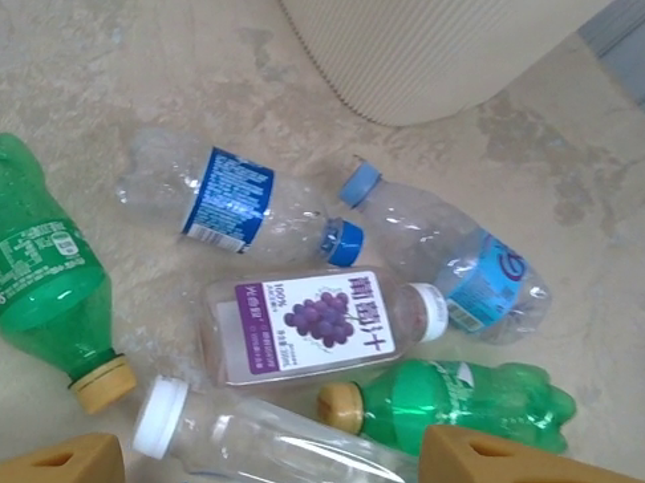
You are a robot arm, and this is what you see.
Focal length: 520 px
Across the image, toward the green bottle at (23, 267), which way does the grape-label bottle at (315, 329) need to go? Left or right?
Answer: left
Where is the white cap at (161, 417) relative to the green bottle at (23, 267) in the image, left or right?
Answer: right
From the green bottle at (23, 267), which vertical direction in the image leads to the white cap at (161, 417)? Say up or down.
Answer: down
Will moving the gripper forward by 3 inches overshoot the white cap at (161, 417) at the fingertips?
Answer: no
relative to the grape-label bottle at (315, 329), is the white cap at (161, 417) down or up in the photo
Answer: down
